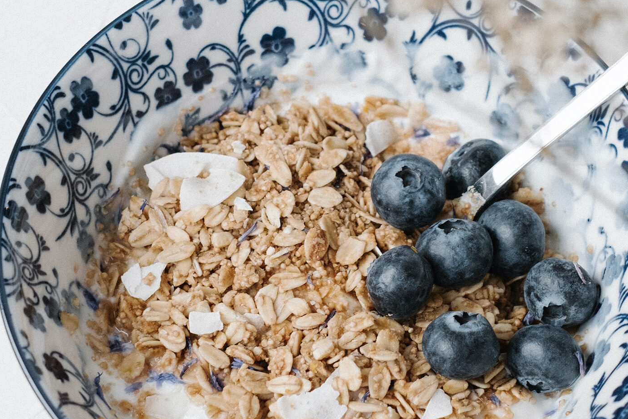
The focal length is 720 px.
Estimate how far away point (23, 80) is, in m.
0.186
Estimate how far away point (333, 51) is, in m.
0.175
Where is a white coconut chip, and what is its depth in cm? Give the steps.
Position in the image: (187, 166)
Edges: (145, 171), (237, 160)
Apparent span = sqrt((237 - 145)^2 + (171 - 160)^2) = 93 px
Actual span: about 2.1 cm
Distance from the camera = focal length * actual span / apparent span = 720 * 2.1 / 93 = 16.3 cm
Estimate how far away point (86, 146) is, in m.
0.155
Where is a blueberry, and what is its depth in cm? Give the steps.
Position in the image: (513, 237)
Edges: (506, 200), (520, 275)
Apparent span = sqrt((520 - 506)^2 + (275 - 200)^2) = 76 px
Actual span: about 1.6 cm
Distance from the camera = focal length * actual span / apparent span = 720 * 1.6 / 76 = 15.2 cm
